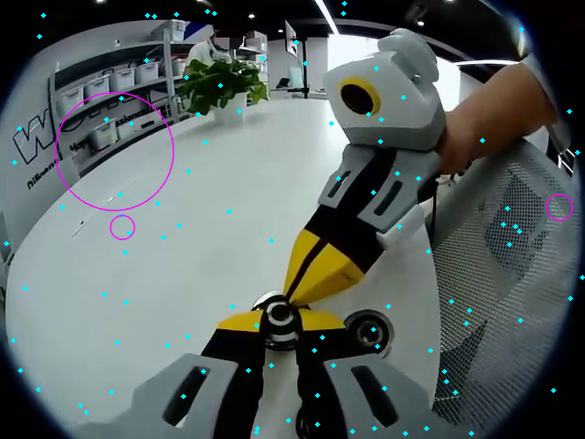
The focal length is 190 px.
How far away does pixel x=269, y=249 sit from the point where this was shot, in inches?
Roughly 7.7 inches
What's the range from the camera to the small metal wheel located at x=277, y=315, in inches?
Roughly 4.9 inches
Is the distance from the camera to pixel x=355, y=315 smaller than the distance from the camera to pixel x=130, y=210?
Yes
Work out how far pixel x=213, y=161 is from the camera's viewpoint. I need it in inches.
Roughly 15.0 inches
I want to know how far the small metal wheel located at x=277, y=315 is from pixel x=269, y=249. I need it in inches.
Roughly 3.2 inches
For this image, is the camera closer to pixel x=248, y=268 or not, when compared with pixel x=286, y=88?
Yes
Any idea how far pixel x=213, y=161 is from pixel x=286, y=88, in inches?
Roughly 69.2 inches
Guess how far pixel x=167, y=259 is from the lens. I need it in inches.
Roughly 7.2 inches
